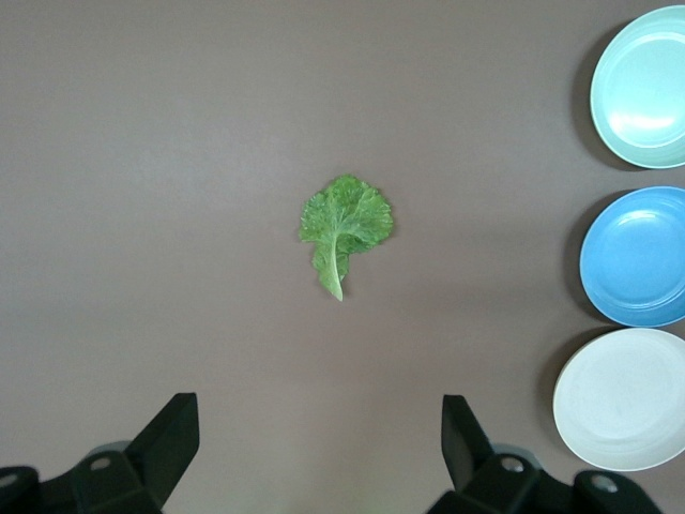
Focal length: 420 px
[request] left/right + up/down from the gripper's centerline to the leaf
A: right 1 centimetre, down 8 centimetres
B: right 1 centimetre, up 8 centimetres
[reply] B
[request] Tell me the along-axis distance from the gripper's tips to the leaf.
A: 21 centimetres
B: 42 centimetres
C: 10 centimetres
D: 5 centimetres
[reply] B
